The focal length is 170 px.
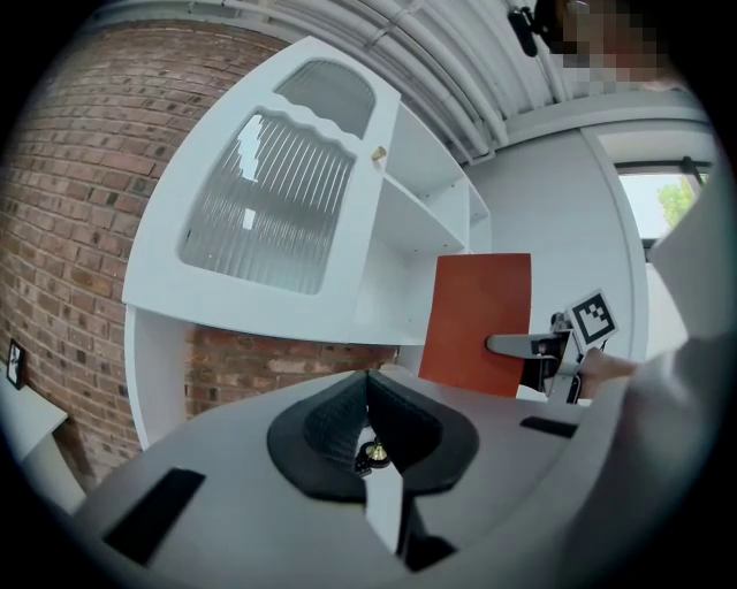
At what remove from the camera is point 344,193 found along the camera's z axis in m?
0.250

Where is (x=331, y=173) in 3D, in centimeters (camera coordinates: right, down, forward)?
(-5.8, -18.8, 24.0)

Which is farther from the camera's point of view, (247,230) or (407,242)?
(407,242)

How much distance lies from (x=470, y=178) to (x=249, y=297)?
1.756 m

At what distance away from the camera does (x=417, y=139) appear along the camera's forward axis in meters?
0.470

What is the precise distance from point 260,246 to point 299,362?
431 millimetres

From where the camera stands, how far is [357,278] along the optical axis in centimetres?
25.7

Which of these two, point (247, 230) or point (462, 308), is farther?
point (462, 308)

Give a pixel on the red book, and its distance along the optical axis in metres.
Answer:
[478, 322], 0.253 metres

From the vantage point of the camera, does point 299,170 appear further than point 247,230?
Yes

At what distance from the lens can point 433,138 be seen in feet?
1.484

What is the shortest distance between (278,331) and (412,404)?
18.5cm

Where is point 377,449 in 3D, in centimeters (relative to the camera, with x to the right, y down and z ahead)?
(3.7, 63.7, 55.8)

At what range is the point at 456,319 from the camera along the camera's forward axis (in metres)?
0.278

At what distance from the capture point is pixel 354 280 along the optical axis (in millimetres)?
255

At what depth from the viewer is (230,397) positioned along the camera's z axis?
380 mm

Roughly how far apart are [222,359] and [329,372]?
0.341 m

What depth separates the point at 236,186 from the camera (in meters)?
0.169
